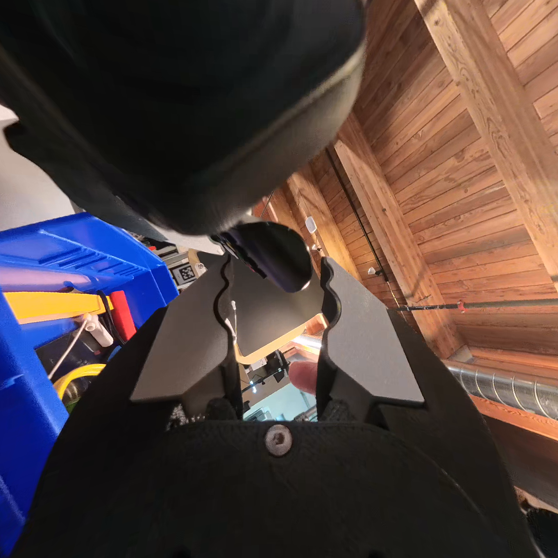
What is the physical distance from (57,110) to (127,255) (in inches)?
9.24

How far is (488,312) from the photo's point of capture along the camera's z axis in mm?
2356

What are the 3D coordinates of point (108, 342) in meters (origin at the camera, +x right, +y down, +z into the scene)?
(-0.207, 0.078, 0.285)

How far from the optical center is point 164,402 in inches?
2.40

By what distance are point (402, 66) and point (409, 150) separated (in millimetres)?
718

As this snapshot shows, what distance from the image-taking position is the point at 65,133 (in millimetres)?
38

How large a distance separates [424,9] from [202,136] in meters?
2.585

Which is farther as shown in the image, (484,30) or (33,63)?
(484,30)

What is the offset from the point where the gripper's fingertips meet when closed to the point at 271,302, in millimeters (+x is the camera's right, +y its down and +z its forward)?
(-21, 78, 485)

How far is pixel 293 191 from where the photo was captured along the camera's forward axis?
166.70 inches

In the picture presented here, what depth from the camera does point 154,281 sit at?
37.8cm

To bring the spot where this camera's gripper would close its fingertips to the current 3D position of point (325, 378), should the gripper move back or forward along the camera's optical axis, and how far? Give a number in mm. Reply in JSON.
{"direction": "back", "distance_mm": 79}

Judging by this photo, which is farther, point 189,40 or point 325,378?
point 325,378

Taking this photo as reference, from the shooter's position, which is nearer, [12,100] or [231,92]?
[231,92]

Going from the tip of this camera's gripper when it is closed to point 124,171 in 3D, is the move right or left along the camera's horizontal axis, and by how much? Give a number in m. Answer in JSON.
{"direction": "left", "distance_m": 0.022}

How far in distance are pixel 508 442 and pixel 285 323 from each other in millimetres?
2571

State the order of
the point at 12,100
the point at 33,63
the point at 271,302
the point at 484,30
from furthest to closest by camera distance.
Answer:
the point at 484,30, the point at 271,302, the point at 12,100, the point at 33,63

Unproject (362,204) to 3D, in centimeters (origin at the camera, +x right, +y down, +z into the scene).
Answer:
(98.5, -87.9, 275.0)

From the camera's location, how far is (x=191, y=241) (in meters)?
0.148

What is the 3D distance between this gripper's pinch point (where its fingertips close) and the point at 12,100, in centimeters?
11.9

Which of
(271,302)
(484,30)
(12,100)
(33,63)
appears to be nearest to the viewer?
(33,63)

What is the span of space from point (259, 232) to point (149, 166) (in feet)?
0.214

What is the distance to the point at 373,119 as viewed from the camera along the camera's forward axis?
2.633 meters

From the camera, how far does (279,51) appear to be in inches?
1.48

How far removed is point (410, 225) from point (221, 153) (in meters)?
3.183

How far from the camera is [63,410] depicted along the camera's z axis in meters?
0.119

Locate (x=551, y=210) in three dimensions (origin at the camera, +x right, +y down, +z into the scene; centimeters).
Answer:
(170.8, -42.9, 146.8)
